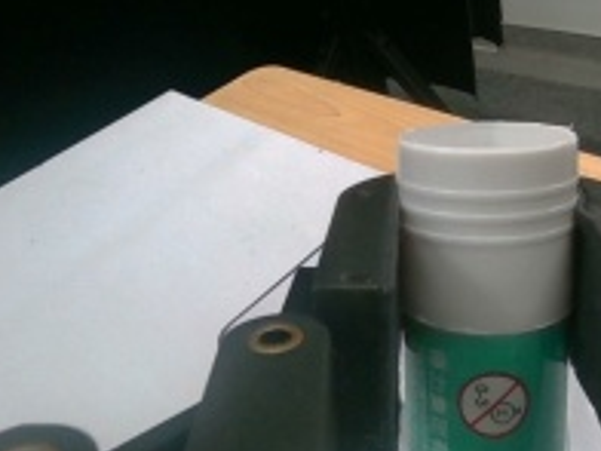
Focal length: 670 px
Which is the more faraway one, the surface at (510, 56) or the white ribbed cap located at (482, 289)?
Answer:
surface at (510, 56)
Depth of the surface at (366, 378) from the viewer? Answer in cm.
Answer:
7.8
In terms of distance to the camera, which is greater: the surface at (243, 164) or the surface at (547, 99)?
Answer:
surface at (547, 99)
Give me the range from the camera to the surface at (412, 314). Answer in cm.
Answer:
9.3
